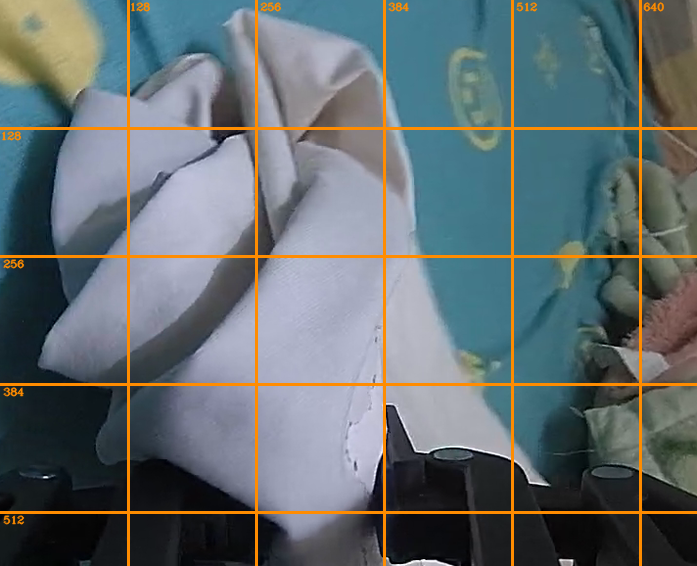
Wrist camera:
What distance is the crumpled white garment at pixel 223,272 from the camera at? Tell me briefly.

It's 0.145 metres away.

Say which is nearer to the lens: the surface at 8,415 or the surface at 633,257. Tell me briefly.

The surface at 8,415 sits closer.

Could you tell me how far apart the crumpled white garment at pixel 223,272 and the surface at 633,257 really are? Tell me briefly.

Around 0.754 metres, point to point.

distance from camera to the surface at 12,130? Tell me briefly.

Estimated at 0.186 metres.

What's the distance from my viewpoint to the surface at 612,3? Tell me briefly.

That's 0.875 metres.

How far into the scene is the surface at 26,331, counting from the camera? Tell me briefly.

Around 0.185 metres.

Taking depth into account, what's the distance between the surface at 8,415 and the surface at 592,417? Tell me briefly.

The distance is about 0.517 metres.

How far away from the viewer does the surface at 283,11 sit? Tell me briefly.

The camera is 0.307 metres from the surface at 283,11.

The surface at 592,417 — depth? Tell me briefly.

It's about 0.592 metres away.

